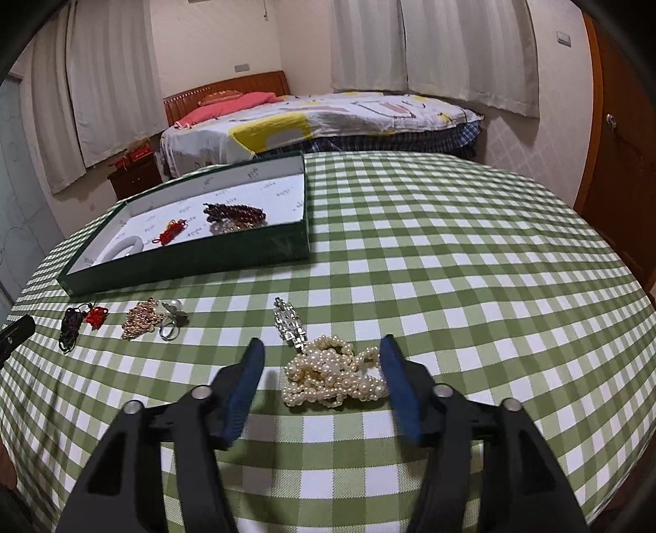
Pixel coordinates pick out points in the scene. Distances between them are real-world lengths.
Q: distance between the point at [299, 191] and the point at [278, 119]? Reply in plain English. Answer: About 38.5cm apart.
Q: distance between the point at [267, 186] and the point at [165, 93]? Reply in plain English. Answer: About 243.5cm apart.
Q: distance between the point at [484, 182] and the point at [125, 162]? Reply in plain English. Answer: About 231.7cm apart.
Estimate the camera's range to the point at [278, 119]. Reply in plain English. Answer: It's roughly 52.4cm from the lens.
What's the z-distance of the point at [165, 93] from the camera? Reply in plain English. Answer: Approximately 149.8cm.
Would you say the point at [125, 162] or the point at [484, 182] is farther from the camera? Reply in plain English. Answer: The point at [125, 162] is more distant.
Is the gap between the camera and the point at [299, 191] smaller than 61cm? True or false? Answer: true
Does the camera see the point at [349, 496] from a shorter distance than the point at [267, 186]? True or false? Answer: true
